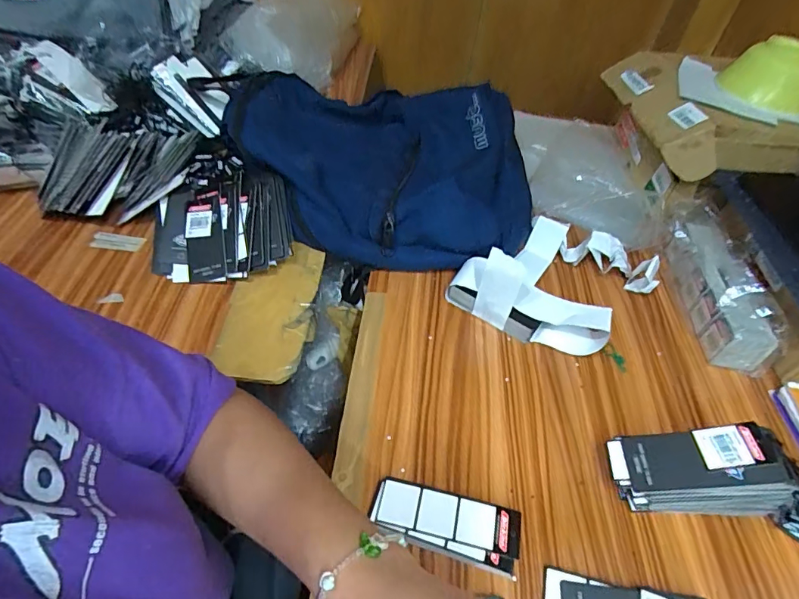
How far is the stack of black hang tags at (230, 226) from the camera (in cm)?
57.9
